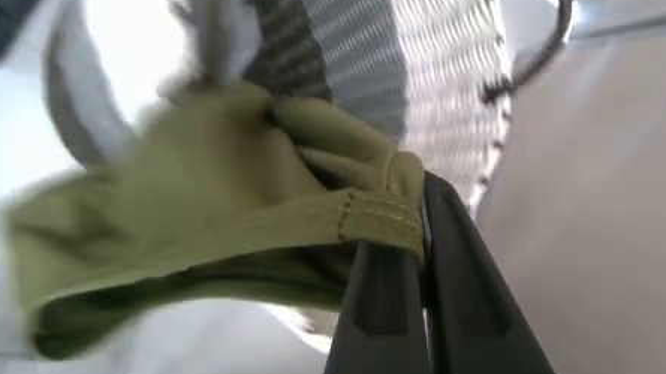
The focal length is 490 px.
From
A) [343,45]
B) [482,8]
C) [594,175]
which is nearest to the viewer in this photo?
[482,8]

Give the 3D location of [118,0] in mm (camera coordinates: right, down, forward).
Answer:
(-133, -117, 316)

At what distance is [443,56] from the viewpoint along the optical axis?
0.509 metres

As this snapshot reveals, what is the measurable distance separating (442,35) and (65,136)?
0.477 m

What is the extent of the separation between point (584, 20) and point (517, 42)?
205 mm

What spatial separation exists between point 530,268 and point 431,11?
0.631m

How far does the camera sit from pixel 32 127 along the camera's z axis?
638mm

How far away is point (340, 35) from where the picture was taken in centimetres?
63.2

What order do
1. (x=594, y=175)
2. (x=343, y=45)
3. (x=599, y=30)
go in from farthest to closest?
(x=599, y=30) → (x=594, y=175) → (x=343, y=45)

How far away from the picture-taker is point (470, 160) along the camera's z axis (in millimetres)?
447

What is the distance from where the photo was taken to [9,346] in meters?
0.620

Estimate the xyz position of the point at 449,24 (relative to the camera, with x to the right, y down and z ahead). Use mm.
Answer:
(120, -166, 492)

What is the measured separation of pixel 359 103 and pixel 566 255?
1.822 ft

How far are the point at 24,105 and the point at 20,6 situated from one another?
11.9 centimetres

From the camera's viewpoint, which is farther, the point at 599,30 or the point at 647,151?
the point at 599,30

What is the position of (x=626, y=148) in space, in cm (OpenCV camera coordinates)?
(57.8, -7.6, 91.1)

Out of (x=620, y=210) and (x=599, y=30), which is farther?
(x=599, y=30)

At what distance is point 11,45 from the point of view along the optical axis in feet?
2.034

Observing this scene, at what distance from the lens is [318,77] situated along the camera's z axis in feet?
2.233

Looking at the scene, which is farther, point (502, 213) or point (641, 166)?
point (502, 213)

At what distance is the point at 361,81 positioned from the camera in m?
0.622

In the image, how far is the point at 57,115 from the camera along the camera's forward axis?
629 millimetres

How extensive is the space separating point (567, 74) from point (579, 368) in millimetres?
653
